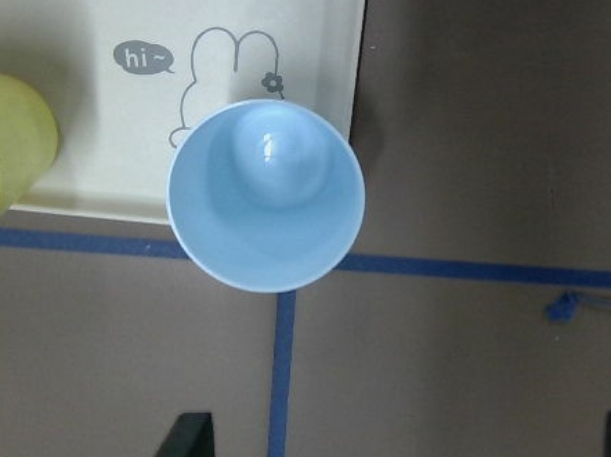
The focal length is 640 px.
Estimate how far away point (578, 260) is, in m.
0.354
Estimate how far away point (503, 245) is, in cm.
34.9
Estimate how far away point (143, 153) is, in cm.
32.3
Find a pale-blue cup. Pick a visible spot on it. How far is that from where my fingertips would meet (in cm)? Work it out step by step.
Where the fingertips would meet: pixel (415, 422), depth ≈ 16.0 cm
Pale-blue cup: pixel (266, 195), depth ≈ 32.6 cm
Ahead = object depth − fingertip depth = 32.6 − 16.0 = 16.6 cm
Right of the fingertips ≈ -6.3 cm
Down from the fingertips ≈ -5.6 cm
Total distance = √(ahead² + right² + down²) = √(16.6² + (-6.3)² + (-5.6)²) = 18.6 cm
